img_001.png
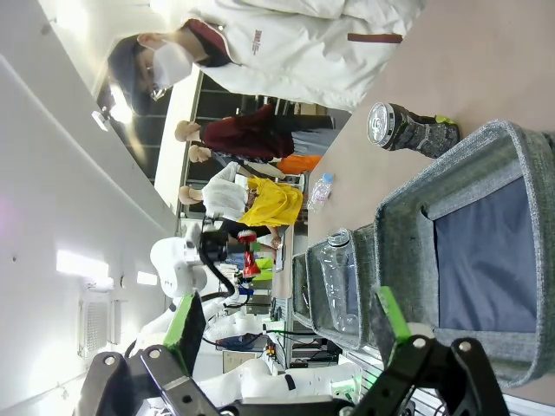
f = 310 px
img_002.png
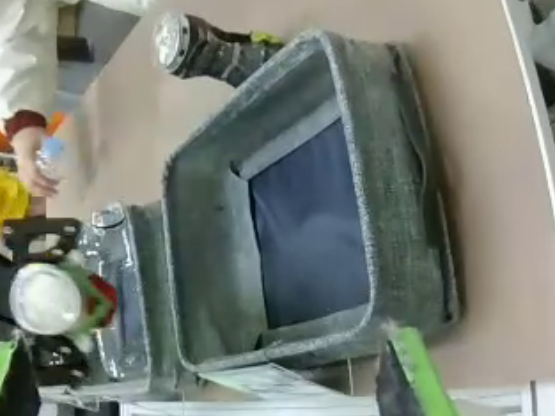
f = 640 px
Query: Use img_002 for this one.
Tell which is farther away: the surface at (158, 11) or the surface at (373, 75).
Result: Between the surface at (373, 75) and the surface at (158, 11), the one that lies farther from the camera is the surface at (158, 11).
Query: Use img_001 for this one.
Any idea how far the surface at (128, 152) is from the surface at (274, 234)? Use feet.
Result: The surface at (128, 152) and the surface at (274, 234) sit about 6.7 ft from each other.
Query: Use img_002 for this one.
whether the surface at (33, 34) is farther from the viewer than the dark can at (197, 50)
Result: Yes.
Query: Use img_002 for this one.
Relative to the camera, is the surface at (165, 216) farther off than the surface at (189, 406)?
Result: No.
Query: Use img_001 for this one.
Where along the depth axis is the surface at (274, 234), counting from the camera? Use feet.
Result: The camera is separated from the surface at (274, 234) by 10.2 ft.
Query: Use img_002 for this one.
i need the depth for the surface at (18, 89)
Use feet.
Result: The surface at (18, 89) has a depth from the camera of 3.4 ft.
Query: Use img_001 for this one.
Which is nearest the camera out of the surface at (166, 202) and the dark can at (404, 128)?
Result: Of the dark can at (404, 128) and the surface at (166, 202), the one nearer the lens is the dark can at (404, 128).
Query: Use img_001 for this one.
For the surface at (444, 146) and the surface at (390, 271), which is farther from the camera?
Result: In terms of distance to the camera, between the surface at (444, 146) and the surface at (390, 271) the larger belongs to the surface at (390, 271).
